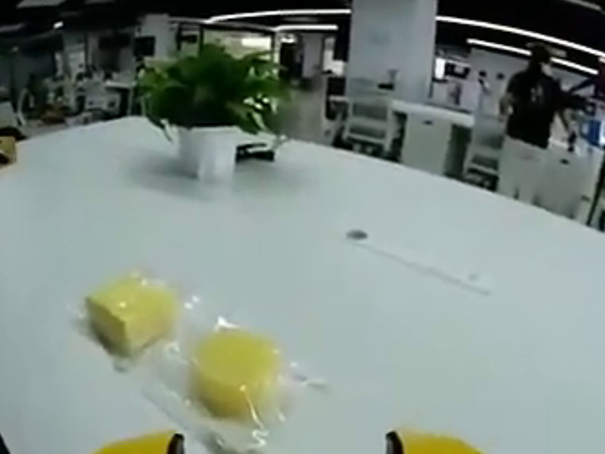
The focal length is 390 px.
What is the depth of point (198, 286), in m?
0.502
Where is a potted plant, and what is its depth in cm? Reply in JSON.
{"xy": [213, 95], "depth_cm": 77.7}
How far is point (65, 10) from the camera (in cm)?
423.7
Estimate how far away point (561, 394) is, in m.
0.336
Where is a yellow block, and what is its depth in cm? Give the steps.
Position in the image: (233, 362)
Edge pixels: (192, 373), (277, 373)
Size in pixels = 277 - 192 = 85 px
True size ≈ 7.4 cm
Depth = focal length × true size / size in pixels = 390 × 7.4 / 85 = 34.0 cm
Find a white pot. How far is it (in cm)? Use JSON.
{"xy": [209, 146], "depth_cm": 86.1}
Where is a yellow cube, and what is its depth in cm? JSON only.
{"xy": [135, 309], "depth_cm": 38.3}
